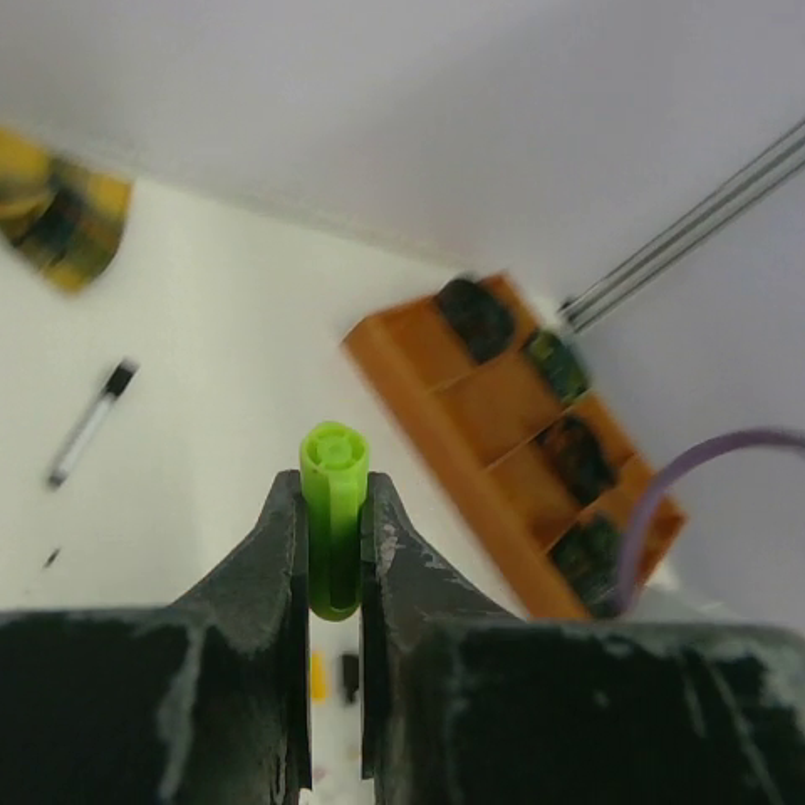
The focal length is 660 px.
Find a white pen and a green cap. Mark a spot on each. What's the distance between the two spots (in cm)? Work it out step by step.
White pen: pixel (116, 384), depth ≈ 45.1 cm
Green cap: pixel (332, 448), depth ≈ 11.8 cm
Gap across the image ≈ 15.9 cm
Depth gap = 45.1 - 11.8 = 33.3 cm
Total distance = √(gap across the image² + depth gap²) = √(15.9² + 33.3²) = 36.9 cm
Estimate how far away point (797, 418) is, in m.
0.710
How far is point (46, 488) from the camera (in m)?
0.399
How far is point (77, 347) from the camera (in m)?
0.461
